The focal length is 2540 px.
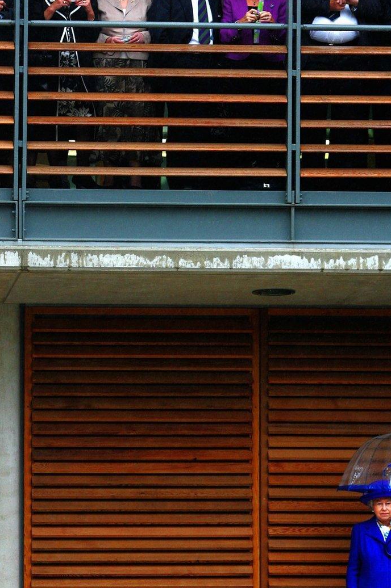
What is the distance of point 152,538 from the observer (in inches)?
800

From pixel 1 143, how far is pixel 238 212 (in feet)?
5.67

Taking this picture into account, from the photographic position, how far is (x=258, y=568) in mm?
20391

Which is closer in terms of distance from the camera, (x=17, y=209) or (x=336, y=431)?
(x=17, y=209)

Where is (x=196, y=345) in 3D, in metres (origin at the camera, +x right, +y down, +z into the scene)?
(0.01, 0.42, 20.78)

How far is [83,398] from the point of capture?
20506 mm

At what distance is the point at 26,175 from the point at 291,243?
1888 mm

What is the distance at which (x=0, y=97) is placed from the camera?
17.4 meters

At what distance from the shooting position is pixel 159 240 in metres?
17.5

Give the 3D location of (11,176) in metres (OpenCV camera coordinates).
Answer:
(-1.34, -0.86, 18.60)

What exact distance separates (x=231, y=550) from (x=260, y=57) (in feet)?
13.8

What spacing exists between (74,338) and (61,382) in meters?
0.38

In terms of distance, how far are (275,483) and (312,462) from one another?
0.36 m

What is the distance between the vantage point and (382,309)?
21037 mm

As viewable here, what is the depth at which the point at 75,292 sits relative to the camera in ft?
63.9

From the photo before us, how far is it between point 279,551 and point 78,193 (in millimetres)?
4319

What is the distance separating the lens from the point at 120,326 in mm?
20699

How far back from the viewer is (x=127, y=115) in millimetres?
18431

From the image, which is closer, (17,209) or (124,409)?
(17,209)

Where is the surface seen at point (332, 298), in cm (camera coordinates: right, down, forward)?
(109, 4, 2018)
